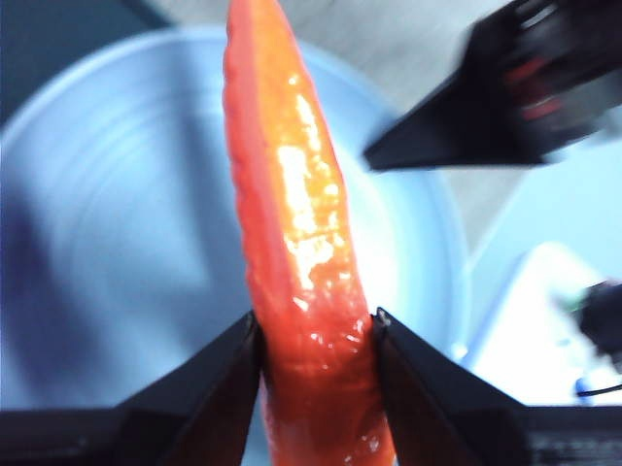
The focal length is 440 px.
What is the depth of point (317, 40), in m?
0.40
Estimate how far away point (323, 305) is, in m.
0.13
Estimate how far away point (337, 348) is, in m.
0.13
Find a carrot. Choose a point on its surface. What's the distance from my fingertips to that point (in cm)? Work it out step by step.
Where the fingertips would meet: at (317, 322), depth ~ 13.3 cm
Carrot: at (292, 234), depth ~ 12.6 cm
Ahead = object depth - fingertip depth = 12.6 - 13.3 = -0.7 cm
Right of the fingertips ~ -0.7 cm
Down from the fingertips ~ -2.7 cm
Distance = sqrt(ahead**2 + right**2 + down**2) = sqrt((-0.7)**2 + (-0.7)**2 + (-2.7)**2) = 2.9 cm
